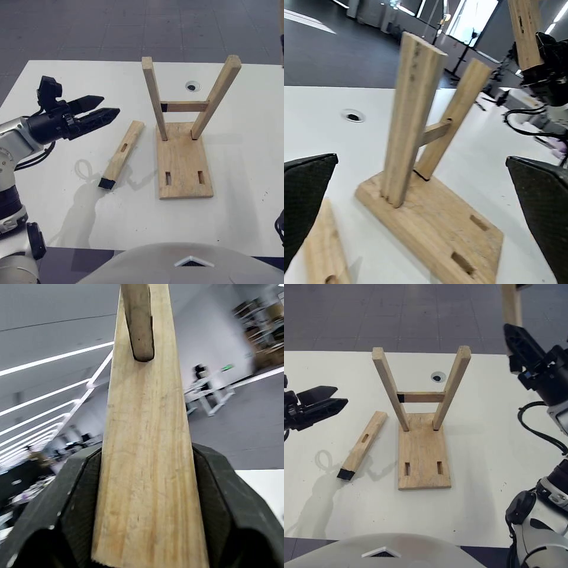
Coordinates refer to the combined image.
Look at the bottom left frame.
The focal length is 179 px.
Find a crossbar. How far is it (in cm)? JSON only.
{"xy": [138, 319], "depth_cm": 9.0}
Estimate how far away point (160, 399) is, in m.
0.092
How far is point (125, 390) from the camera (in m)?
0.097
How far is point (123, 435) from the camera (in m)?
0.086
